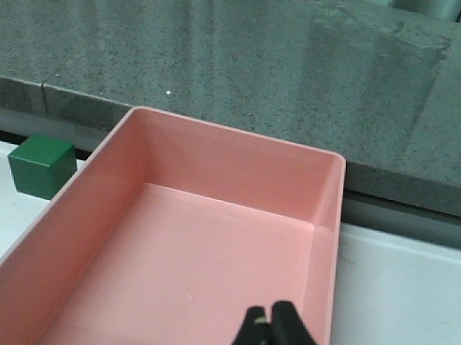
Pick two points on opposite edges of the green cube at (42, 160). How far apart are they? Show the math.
True size ≈ 6.8 cm
Opposite edges: (34, 195), (48, 136)
Size in pixels = √((48 − 34)² + (195 − 136)²) = 61 px
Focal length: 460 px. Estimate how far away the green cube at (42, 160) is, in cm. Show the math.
Depth = focal length × true size ÷ size in pixels = 460 × 6.8 ÷ 61 = 51.3 cm
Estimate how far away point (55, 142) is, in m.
0.522
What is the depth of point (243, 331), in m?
0.097
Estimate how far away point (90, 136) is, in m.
0.555
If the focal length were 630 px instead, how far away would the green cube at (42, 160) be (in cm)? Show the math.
Depth = focal length × true size ÷ size in pixels = 630 × 6.8 ÷ 61 = 70.2 cm
